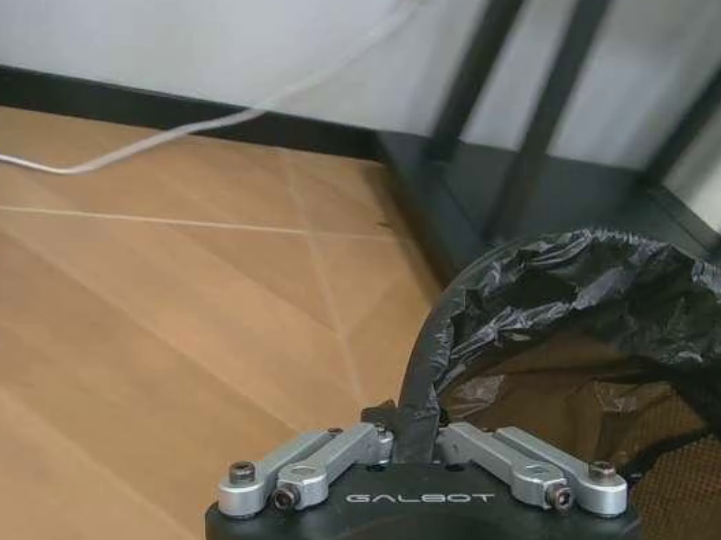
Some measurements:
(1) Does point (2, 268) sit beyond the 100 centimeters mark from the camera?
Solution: No
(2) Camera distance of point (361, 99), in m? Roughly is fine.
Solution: Around 0.92 meters.
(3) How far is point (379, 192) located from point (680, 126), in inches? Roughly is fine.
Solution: About 24 inches.
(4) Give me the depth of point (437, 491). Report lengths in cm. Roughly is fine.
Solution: Maybe 15 centimeters.
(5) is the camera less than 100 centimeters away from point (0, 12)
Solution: Yes
